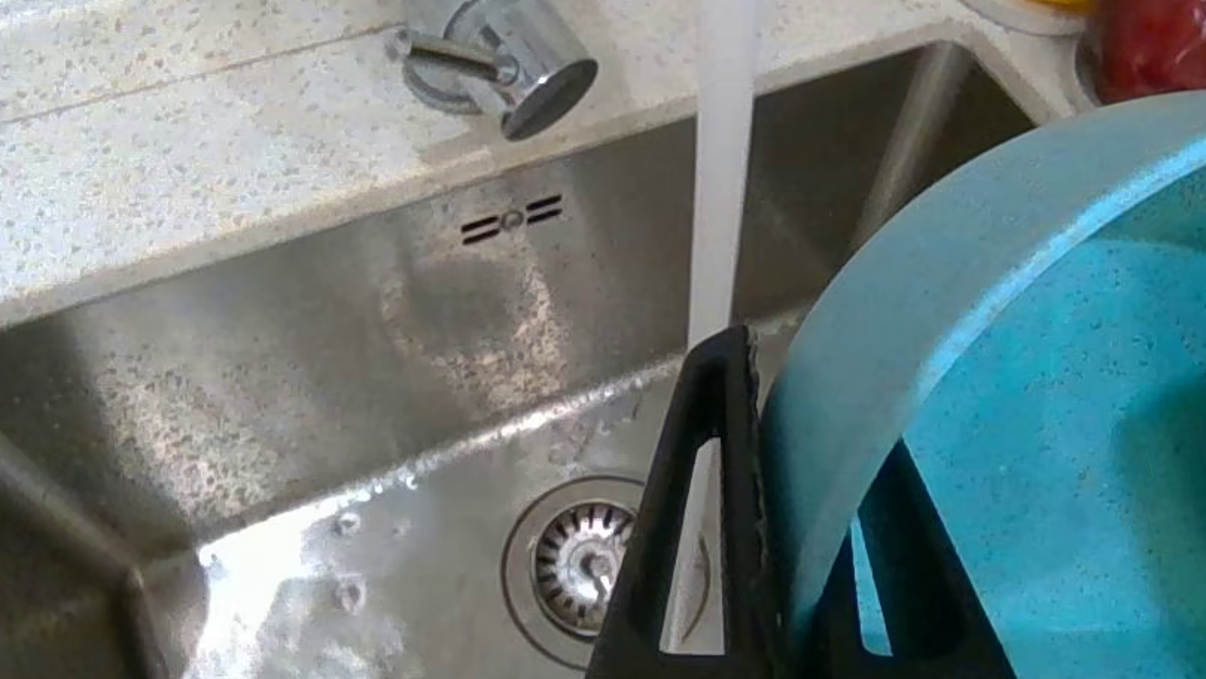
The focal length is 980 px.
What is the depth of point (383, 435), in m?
0.53
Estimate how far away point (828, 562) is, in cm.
9.0
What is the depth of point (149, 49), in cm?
43.0
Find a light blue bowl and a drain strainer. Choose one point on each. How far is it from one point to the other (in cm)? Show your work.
Light blue bowl: pixel (1075, 325), depth ≈ 15.0 cm
Drain strainer: pixel (566, 545), depth ≈ 56.1 cm
Offset in the image plane ≈ 15.1 cm
Depth offset = 56.1 − 15.0 = 41.1 cm
Straight-line distance = √(offset in the image plane² + depth offset²) = √(15.1² + 41.1²) = 43.8 cm
